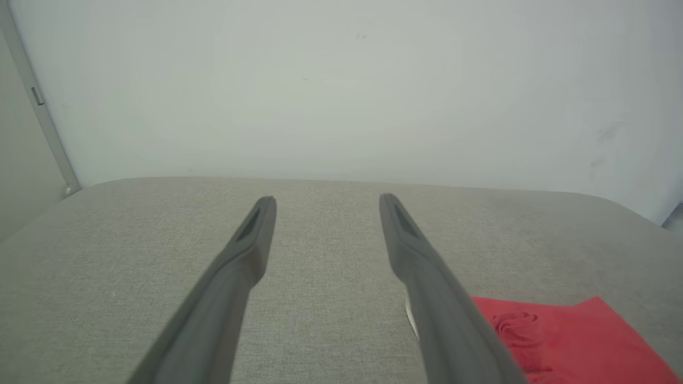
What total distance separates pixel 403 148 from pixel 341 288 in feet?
1.508

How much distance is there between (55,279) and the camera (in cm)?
25.2

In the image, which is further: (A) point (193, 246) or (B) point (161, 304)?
(A) point (193, 246)

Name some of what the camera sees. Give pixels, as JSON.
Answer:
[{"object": "garment", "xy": [577, 336]}]

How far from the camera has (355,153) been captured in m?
0.654

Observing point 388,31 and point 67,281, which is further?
point 388,31

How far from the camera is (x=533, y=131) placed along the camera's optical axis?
671mm

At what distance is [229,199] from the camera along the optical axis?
0.408m

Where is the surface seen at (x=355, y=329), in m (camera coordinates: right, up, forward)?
(0.013, -0.134, 0.236)

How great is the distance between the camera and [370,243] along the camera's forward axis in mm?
337

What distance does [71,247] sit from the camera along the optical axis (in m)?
0.293

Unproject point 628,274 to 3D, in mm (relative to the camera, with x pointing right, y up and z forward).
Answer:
(388, -125, 331)

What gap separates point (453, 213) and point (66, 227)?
54.7 centimetres

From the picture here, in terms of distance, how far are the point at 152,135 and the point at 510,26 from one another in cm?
82.9

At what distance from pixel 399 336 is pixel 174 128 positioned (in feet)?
2.026

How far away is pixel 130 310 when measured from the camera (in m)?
0.230

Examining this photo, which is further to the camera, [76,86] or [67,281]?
[76,86]

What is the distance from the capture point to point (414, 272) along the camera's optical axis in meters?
0.074
